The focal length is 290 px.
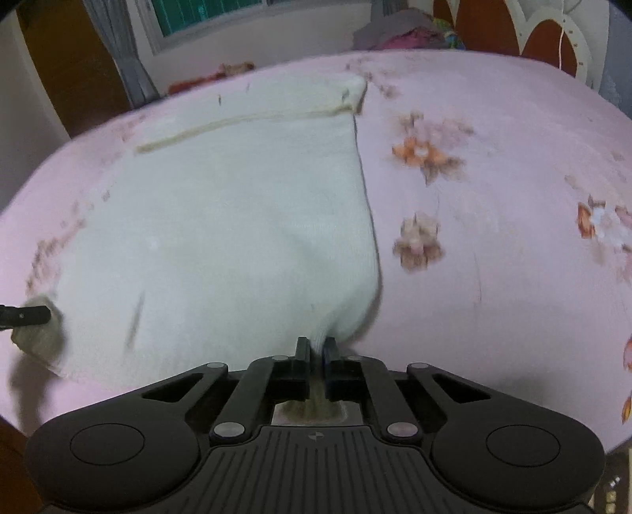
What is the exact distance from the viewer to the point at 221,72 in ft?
4.439

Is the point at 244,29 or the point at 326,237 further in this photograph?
the point at 244,29

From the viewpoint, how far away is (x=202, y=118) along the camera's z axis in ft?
1.500

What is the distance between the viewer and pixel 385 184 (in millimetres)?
257

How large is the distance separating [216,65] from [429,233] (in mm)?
2204

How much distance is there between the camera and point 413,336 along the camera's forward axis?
0.170 metres

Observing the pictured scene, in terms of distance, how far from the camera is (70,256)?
0.957ft

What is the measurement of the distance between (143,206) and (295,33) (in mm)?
1982

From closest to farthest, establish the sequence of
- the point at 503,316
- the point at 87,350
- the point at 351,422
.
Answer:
the point at 351,422 < the point at 503,316 < the point at 87,350

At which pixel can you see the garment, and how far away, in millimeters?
(236,221), 258 millimeters

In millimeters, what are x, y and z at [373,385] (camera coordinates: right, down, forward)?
(17, 32, 79)

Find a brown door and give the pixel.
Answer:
(66,59)

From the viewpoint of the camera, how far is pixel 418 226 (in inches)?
8.73

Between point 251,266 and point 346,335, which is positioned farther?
point 251,266

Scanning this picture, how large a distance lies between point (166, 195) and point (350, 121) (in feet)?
0.822

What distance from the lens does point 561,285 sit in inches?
6.52

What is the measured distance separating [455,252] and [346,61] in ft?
1.920

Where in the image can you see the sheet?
(493,197)

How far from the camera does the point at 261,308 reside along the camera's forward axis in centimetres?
19.9

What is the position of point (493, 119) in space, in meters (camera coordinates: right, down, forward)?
(0.253, -0.216, 0.315)
